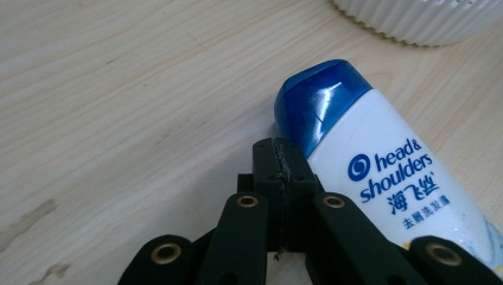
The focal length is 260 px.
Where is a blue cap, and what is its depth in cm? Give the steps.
Position in the image: (320, 92)
Edge pixels: (281, 135), (348, 64)
Size in pixels = sqrt((348 - 281)^2 + (135 - 64)^2) = 98 px
Real size ≈ 3.7 cm
Depth = focal length * real size / size in pixels = 260 * 3.7 / 98 = 9.8 cm
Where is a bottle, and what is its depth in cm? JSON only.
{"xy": [374, 164], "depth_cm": 10.6}
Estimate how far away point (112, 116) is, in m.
0.130
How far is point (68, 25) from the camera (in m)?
0.153
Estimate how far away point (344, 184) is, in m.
0.097
